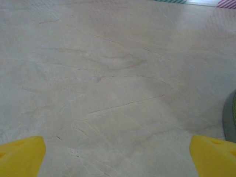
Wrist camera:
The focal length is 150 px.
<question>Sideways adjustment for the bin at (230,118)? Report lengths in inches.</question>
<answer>right 5.1 in</answer>
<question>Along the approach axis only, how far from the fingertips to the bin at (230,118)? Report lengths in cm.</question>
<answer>6.4 cm</answer>
